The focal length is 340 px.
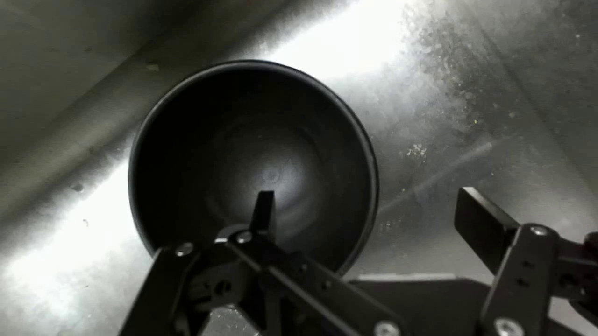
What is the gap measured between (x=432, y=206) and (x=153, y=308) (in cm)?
16.9

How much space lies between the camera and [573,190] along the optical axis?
189mm

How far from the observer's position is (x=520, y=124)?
19.1 centimetres

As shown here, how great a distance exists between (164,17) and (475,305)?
0.629ft

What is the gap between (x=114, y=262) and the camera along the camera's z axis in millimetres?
226

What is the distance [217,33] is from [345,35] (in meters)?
0.076

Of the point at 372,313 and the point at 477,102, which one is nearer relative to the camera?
the point at 372,313

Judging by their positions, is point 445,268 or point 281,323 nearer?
point 281,323

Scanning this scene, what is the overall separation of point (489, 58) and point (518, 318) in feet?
0.511

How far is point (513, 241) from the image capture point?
11.9 cm

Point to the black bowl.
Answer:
(262, 116)

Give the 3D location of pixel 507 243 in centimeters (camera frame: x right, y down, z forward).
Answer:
(7.5, 2.7, 12.4)

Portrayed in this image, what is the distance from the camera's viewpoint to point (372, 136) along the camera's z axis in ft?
0.682

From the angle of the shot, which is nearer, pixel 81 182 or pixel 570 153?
pixel 570 153

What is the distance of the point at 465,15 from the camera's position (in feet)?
0.601

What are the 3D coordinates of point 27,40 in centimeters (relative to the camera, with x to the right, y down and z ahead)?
(-11.2, -5.3, 14.0)

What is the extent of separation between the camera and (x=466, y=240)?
0.153m

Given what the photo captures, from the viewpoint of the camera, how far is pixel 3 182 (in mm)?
212
